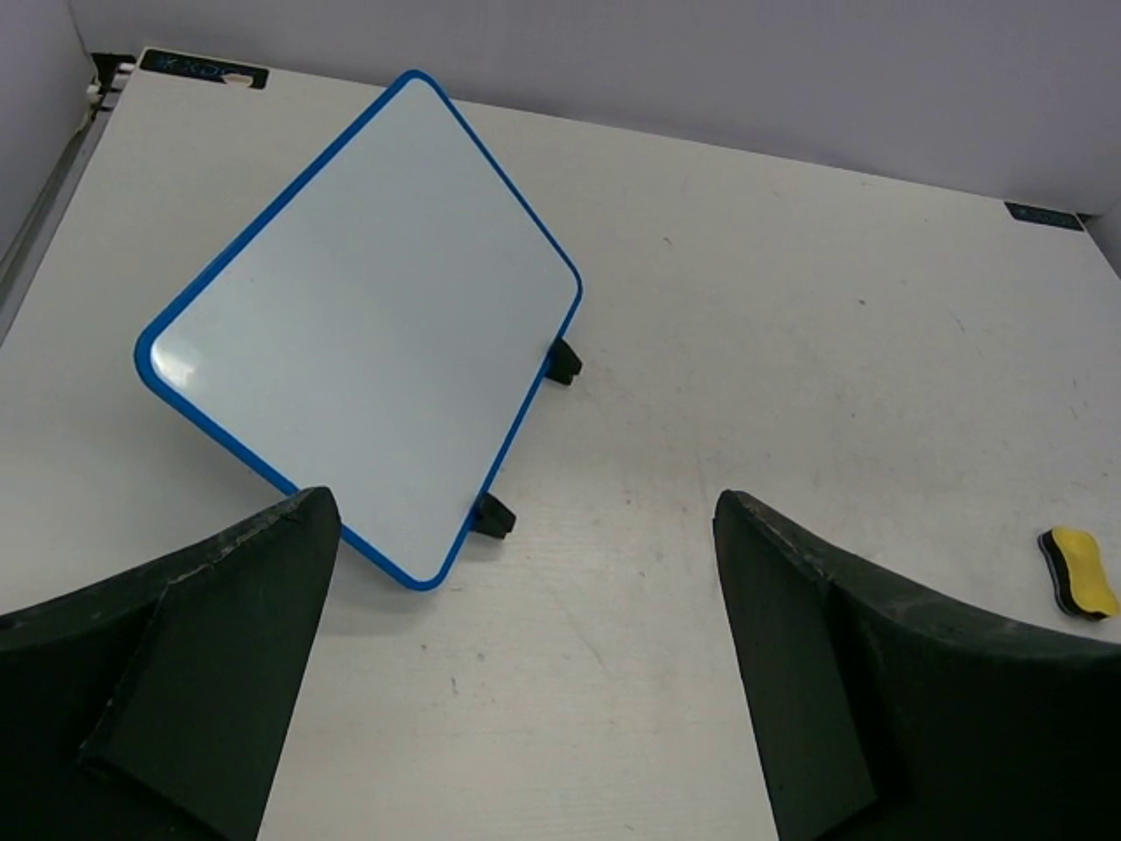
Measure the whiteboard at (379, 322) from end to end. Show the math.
Real span: about 21.3 cm
Endpoints: (266, 208), (507, 450)
Span in pixels = sqrt((507 - 266)^2 + (450 - 208)^2) = 342 px
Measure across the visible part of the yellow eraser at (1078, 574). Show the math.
Real span: about 7.3 cm
Endpoints: (1061, 527), (1094, 618)
Span in pixels = sqrt((1094 - 1061)^2 + (618 - 527)^2) = 97 px
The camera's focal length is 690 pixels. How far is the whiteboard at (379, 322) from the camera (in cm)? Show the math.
Depth = focal length * real span / span in pixels = 690 * 21.3 / 342 = 43.0 cm
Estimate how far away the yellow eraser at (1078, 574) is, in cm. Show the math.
Depth = focal length * real span / span in pixels = 690 * 7.3 / 97 = 51.9 cm
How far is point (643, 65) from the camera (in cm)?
69.9
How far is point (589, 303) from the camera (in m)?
0.600
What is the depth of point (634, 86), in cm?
71.8
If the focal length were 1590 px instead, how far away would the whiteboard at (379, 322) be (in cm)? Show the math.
Depth = focal length * real span / span in pixels = 1590 * 21.3 / 342 = 99.0 cm
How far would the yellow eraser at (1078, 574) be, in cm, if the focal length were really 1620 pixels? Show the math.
Depth = focal length * real span / span in pixels = 1620 * 7.3 / 97 = 121.9 cm
